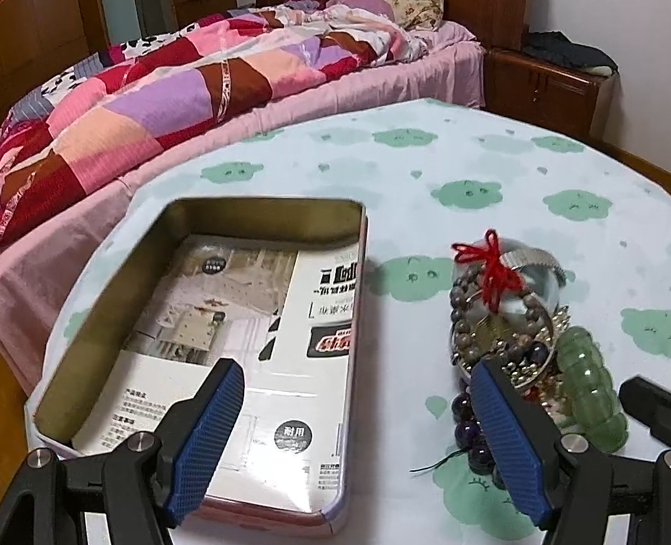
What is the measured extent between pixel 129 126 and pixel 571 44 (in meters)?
1.753

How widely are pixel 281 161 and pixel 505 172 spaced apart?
0.751ft

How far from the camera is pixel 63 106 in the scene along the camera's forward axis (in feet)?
2.723

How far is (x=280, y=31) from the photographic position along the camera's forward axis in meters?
1.194

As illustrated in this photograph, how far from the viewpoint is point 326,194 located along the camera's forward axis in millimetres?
338

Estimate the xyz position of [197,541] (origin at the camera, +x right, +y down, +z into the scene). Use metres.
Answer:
(-0.065, 0.125, 0.137)

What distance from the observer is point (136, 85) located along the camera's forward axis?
34.05 inches

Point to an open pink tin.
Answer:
(227, 332)

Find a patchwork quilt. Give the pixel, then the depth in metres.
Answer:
(202,97), 0.837 metres

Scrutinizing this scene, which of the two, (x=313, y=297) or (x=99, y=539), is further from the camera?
(x=313, y=297)

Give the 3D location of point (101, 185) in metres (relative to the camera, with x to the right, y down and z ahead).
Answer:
(-0.511, -0.184, 0.709)

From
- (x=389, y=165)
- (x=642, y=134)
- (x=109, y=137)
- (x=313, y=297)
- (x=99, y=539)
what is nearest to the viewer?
(x=99, y=539)

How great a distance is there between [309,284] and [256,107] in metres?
0.833

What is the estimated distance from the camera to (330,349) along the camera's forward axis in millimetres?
219

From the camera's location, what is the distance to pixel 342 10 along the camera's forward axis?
4.295ft

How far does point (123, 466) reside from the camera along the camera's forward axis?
0.066 metres

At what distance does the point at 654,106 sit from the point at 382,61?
1301mm

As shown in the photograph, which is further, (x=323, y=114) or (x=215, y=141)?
(x=323, y=114)

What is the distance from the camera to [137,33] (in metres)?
2.957
